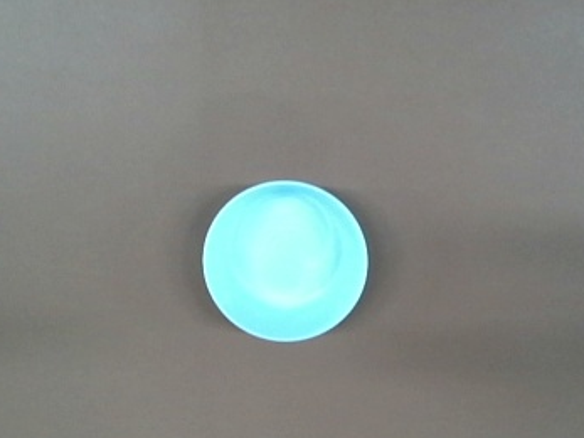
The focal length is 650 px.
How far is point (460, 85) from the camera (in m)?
0.49
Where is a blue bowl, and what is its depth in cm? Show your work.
Location: (285, 261)
Edges: (202, 261), (369, 261)
Apparent size = 369 - 202 = 167 px
Actual size ~ 12.3 cm
Depth = focal length * actual size / apparent size = 650 * 12.3 / 167 = 47.9 cm
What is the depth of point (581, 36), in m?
0.48
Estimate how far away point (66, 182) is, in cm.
50.4
